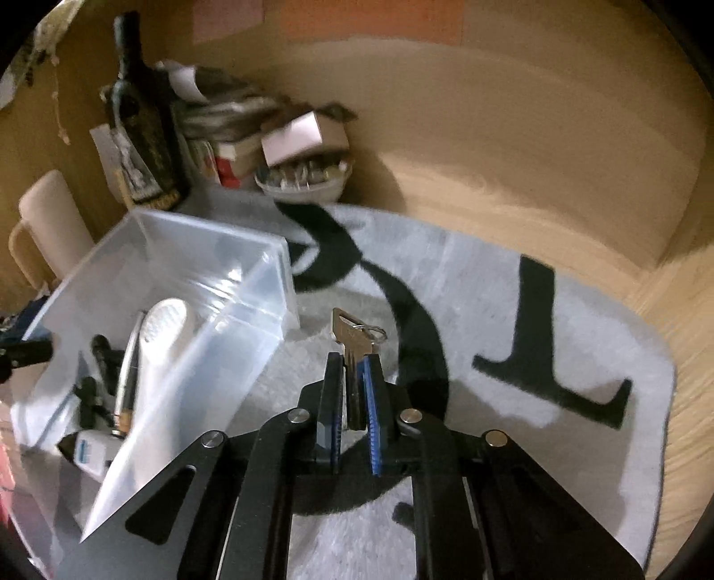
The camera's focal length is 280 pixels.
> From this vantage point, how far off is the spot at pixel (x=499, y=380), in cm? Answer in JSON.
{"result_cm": 16.3}
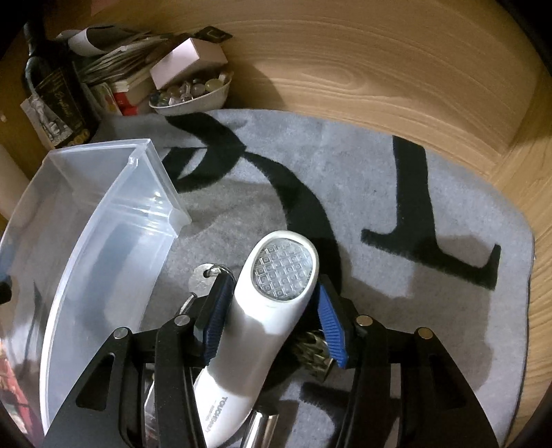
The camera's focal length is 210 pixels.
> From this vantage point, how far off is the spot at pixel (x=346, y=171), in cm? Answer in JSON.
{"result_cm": 17.3}
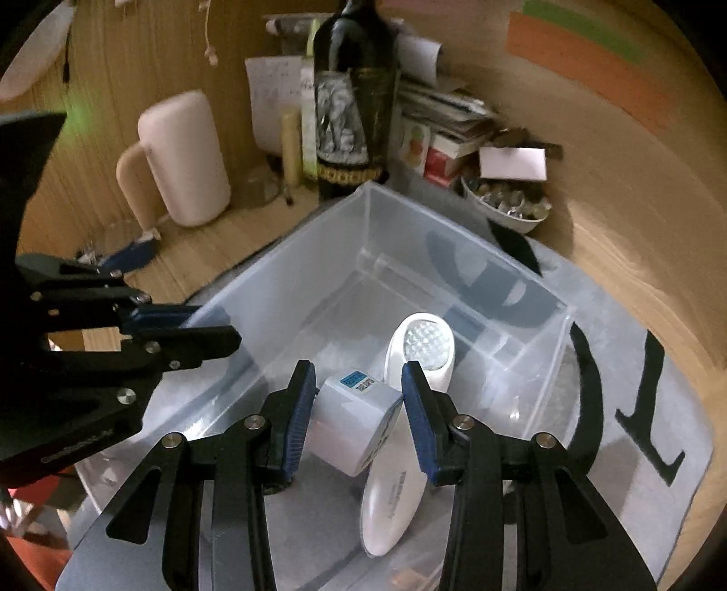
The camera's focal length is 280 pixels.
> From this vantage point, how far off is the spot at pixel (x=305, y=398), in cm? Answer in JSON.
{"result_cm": 9.5}
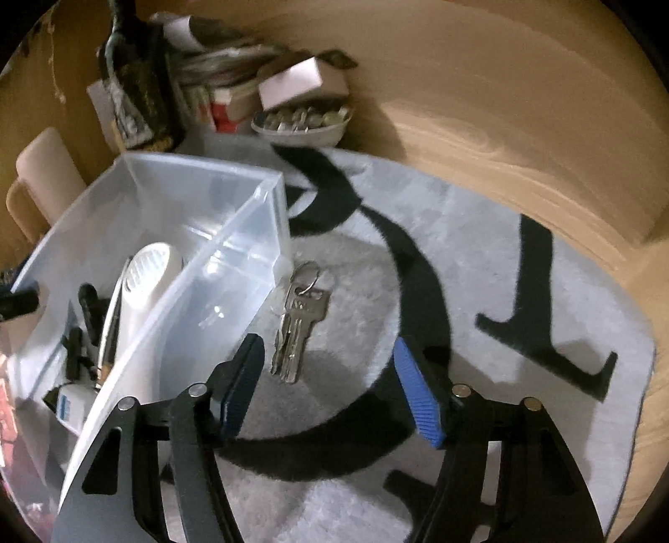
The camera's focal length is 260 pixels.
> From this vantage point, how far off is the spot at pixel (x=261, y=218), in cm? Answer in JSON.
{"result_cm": 11.1}
